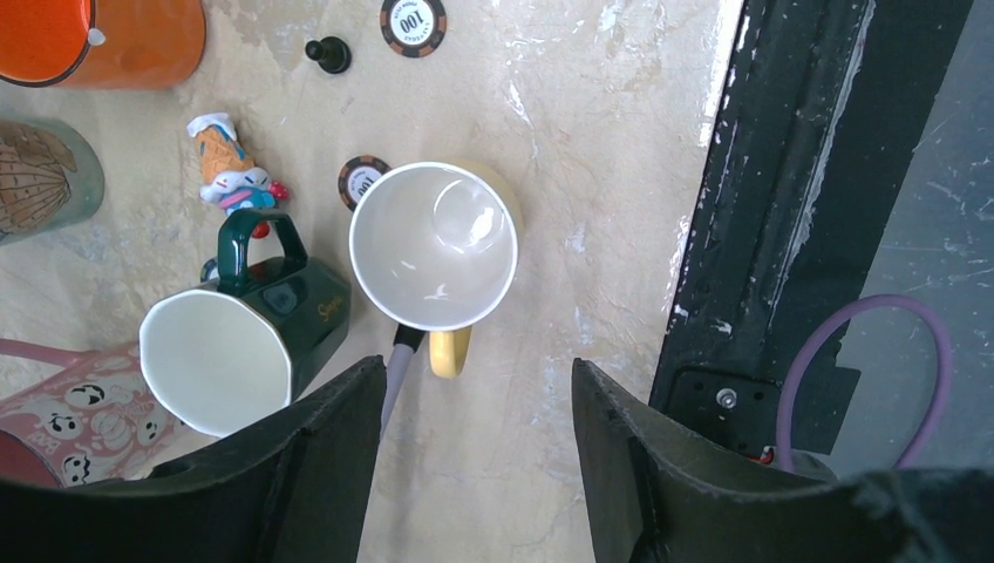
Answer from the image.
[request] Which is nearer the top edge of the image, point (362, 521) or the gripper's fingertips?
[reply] The gripper's fingertips are nearer the top of the image than point (362, 521).
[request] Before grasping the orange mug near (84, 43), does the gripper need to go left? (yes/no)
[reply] Yes
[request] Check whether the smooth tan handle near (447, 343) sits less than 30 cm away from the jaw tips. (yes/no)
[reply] Yes
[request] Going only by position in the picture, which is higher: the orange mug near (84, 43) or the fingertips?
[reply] The orange mug near (84, 43) is higher in the picture.
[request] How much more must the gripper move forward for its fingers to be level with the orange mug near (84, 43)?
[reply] Measured along the approach axis, the fingertips are short of the orange mug near (84, 43) by 16.6 cm.
